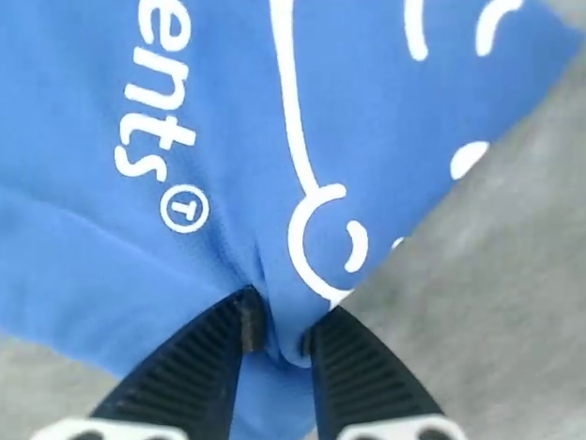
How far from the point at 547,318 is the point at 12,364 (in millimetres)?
217

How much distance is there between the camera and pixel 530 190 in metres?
0.139

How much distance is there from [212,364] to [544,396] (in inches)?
6.14

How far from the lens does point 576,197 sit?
0.139m

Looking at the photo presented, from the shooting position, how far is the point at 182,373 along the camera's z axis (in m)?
0.091

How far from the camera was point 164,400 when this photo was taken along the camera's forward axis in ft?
0.272

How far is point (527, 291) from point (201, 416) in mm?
129

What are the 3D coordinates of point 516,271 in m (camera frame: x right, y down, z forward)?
(0.081, 0.019, 0.152)

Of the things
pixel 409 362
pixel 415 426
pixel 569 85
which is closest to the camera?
pixel 415 426

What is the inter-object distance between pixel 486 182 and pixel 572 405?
118 millimetres

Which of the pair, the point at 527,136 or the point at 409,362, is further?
the point at 409,362

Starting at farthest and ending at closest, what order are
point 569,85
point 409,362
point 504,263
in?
point 409,362 → point 504,263 → point 569,85

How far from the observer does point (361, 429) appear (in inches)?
2.99

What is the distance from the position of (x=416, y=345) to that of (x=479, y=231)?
0.054m

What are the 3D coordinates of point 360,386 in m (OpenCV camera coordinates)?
(0.014, 0.035, 0.089)

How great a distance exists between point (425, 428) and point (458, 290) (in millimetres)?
91

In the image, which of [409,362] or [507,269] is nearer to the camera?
[507,269]

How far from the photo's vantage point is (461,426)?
7.37 inches

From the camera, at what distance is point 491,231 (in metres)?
0.146

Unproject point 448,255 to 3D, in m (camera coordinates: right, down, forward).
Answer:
(0.056, 0.013, 0.150)

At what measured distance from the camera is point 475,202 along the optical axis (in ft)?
0.463

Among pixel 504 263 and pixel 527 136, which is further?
pixel 504 263

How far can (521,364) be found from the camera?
17.1cm
